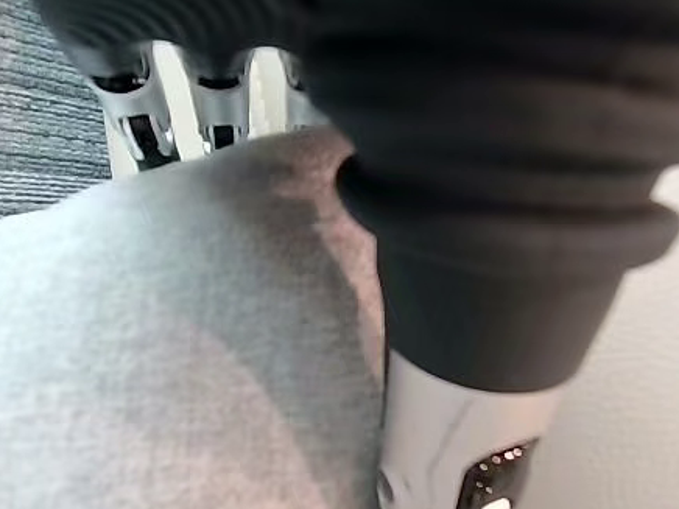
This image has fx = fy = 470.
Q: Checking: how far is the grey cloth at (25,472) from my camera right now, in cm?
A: 9.2 cm.
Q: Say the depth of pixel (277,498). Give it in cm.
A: 9.8 cm.
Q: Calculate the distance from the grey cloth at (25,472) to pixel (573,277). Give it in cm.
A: 10.9 cm.
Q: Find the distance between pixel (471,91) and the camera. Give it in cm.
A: 5.0 cm.
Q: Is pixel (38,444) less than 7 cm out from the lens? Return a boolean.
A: False
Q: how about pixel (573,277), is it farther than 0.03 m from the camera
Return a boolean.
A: True
